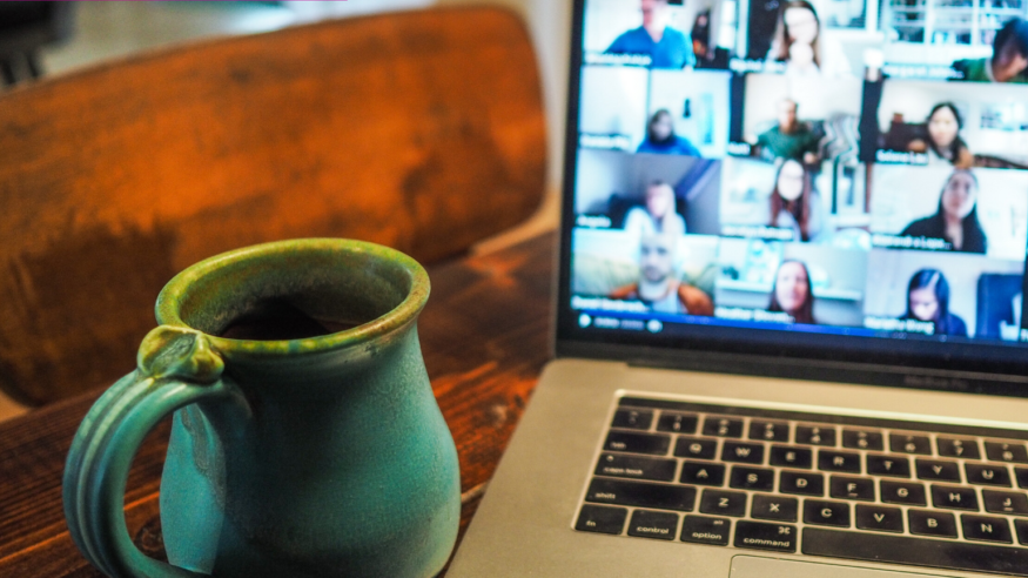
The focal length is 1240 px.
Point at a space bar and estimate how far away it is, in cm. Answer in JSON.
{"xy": [938, 552], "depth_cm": 42.9}
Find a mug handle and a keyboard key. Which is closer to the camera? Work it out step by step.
Mug handle: pixel (120, 437), depth ≈ 34.1 cm
Keyboard key: pixel (642, 494), depth ≈ 45.9 cm
Depths: 34.1 < 45.9
Answer: mug handle
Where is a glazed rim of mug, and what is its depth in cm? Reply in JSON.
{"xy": [302, 277], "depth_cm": 42.1}
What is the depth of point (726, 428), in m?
0.497
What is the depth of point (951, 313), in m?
0.523
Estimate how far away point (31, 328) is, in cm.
66.4
